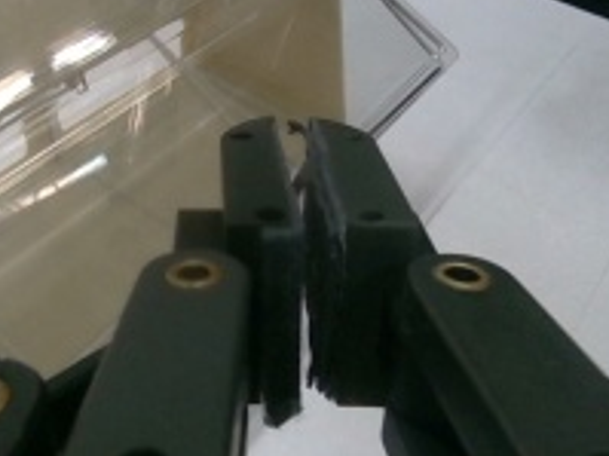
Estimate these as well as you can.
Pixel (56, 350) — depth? 29 cm.
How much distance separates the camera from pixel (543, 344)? 7 cm.
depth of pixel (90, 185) 35 cm.
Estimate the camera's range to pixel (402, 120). 44 cm.
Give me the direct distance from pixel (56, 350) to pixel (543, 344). 26 cm.
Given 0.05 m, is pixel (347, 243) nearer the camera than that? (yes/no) No.
